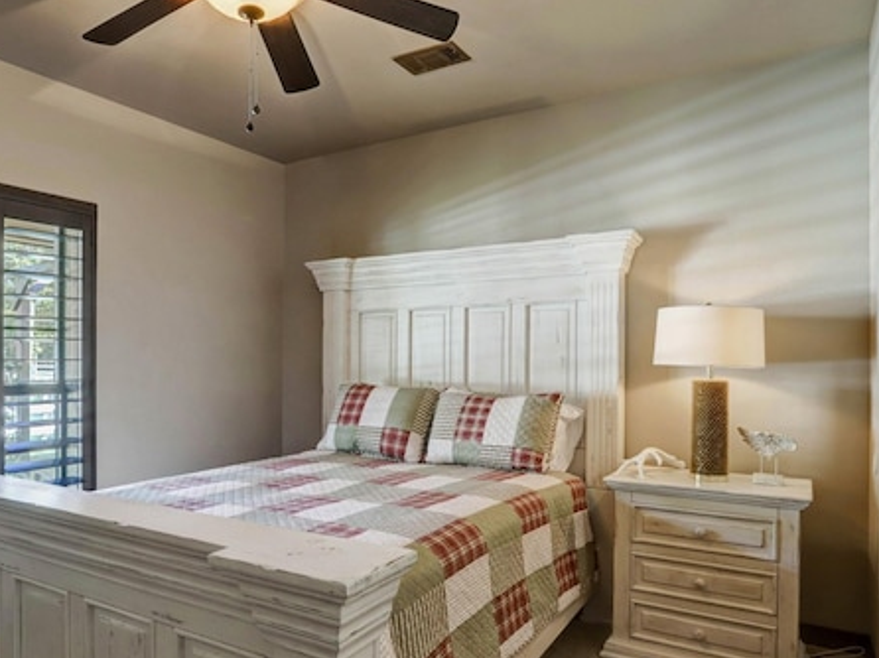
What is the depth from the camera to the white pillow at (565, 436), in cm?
310.4
